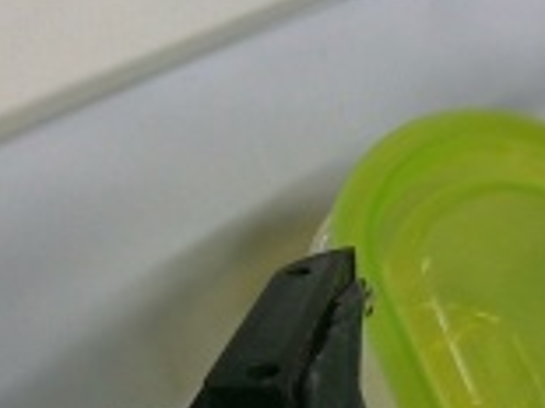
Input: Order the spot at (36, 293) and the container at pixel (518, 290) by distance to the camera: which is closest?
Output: container at pixel (518, 290)
